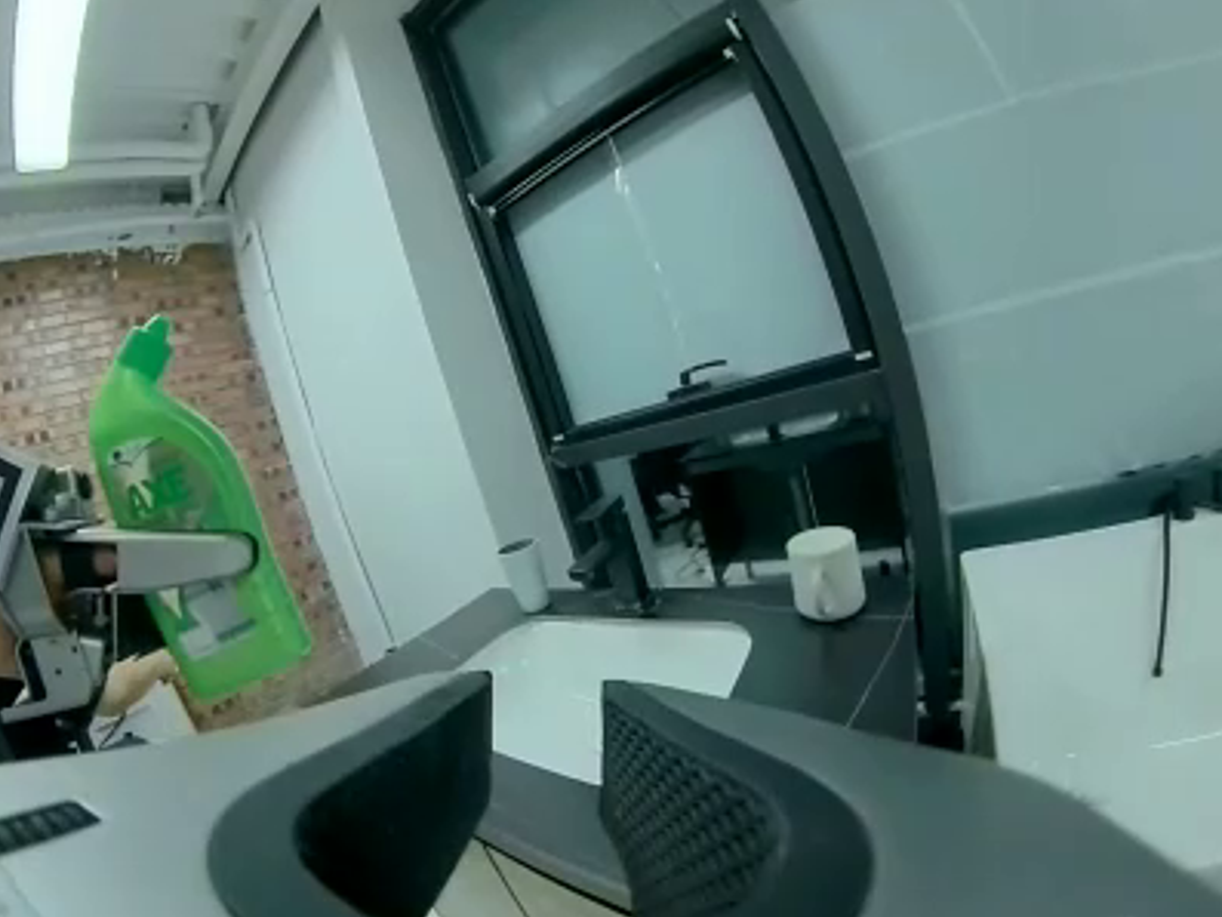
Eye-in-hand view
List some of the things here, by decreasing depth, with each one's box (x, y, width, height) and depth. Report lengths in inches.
- white cup: [499, 539, 52, 76]; 31.6 in
- black faucet: [569, 492, 90, 123]; 27.4 in
- white sink: [459, 619, 292, 166]; 24.5 in
- white cup: [785, 526, 80, 96]; 18.5 in

